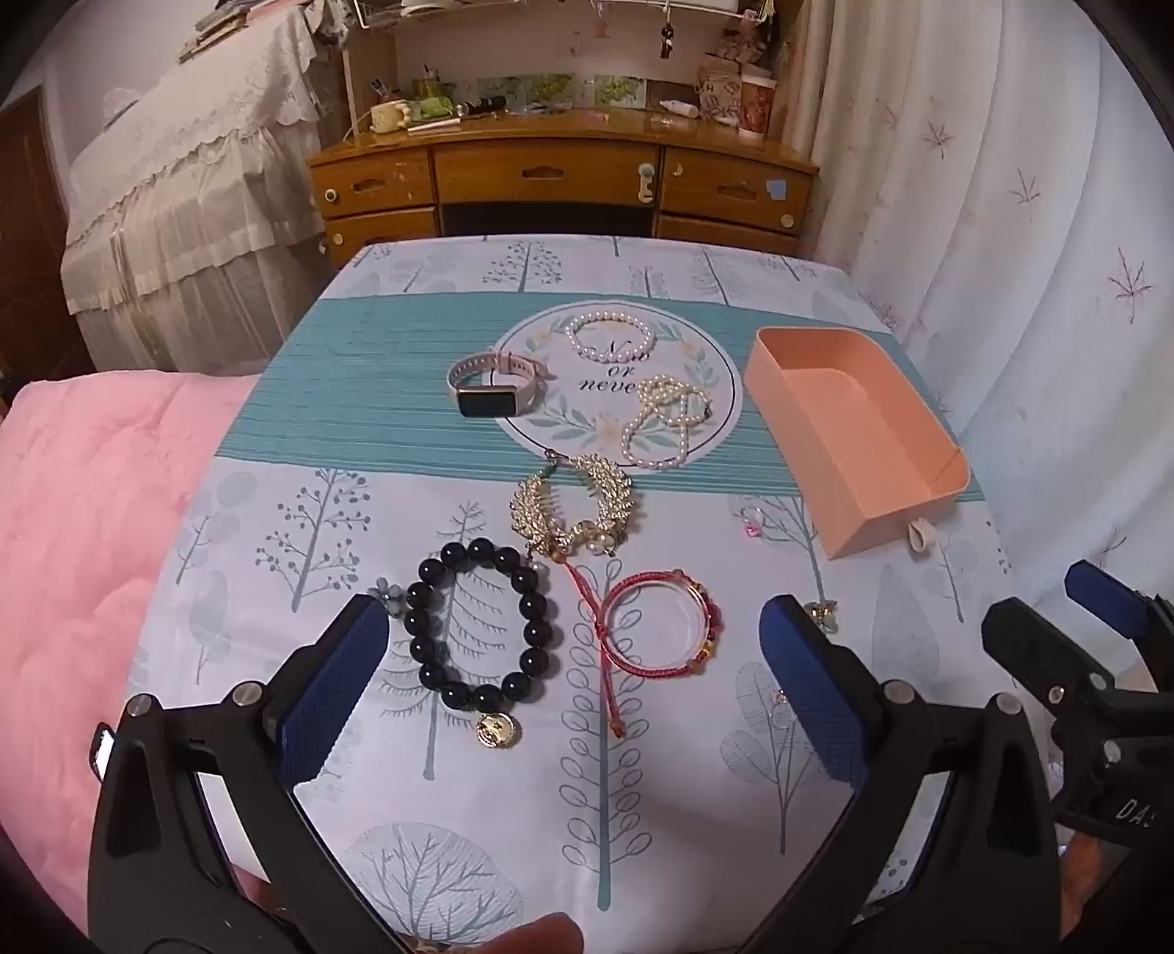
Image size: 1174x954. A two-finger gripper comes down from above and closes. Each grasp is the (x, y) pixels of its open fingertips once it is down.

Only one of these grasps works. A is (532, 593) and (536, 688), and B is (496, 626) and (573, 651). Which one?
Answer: B

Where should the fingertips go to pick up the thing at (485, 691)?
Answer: [[399, 644], [562, 613]]

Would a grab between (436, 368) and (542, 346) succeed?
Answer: No

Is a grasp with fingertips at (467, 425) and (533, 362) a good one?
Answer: Yes

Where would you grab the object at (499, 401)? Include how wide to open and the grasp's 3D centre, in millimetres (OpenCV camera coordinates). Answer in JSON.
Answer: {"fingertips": [[437, 396], [552, 376]], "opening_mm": 88, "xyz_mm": [-61, -57, 331]}

